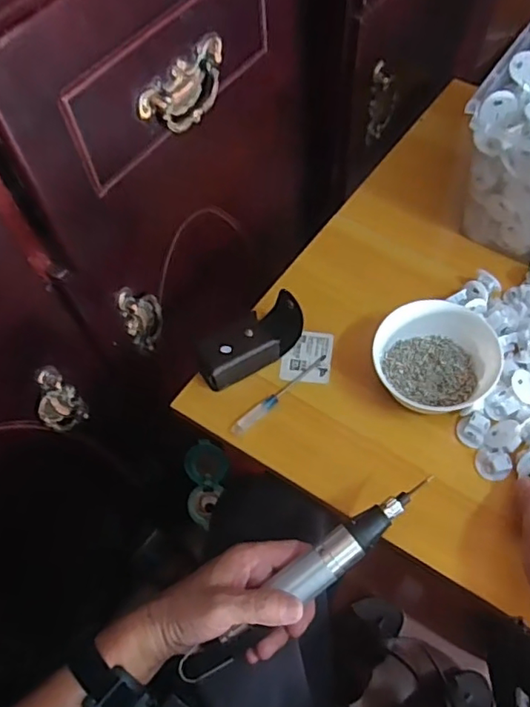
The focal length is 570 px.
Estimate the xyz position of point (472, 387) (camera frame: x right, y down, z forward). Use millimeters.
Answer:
(196, 34, 523)

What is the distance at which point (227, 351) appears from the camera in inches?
21.54

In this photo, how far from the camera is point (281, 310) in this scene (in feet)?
1.86

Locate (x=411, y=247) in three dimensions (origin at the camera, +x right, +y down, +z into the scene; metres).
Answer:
(0.166, -0.114, 0.655)

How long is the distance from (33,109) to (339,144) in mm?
376

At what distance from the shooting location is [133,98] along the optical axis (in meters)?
0.43

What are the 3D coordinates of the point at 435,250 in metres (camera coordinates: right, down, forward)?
(0.193, -0.110, 0.650)

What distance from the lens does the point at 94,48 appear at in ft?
1.25

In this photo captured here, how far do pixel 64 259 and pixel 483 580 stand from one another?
16.40 inches

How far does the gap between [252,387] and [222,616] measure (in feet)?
0.77

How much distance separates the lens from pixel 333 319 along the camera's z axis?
0.60 meters

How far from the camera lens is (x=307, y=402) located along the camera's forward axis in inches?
21.41

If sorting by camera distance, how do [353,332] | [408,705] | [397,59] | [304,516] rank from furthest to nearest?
[408,705] > [397,59] > [353,332] > [304,516]

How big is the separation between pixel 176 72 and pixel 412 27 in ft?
1.06

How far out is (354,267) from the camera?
63.4 cm

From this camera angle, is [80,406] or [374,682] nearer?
[80,406]

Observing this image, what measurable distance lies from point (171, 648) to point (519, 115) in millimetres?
539

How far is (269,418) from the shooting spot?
1.741 feet

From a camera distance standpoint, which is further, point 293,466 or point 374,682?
point 374,682

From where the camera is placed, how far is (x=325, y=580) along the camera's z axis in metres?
0.41

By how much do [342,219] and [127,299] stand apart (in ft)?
0.89

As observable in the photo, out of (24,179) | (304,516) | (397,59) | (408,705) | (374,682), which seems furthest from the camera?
(374,682)
